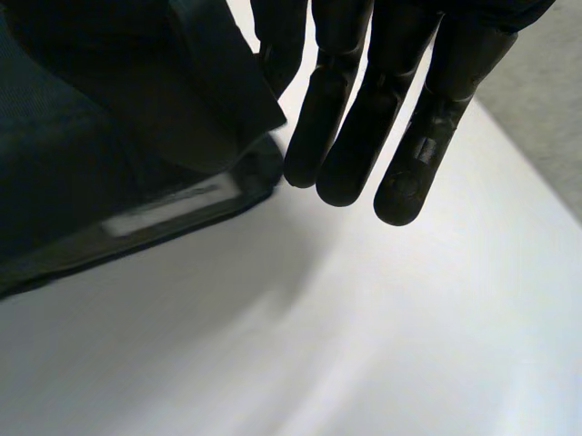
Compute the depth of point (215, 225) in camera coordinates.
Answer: 8 inches.
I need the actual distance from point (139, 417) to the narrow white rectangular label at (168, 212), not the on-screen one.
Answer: 4 inches.
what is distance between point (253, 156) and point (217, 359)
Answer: 5 inches.
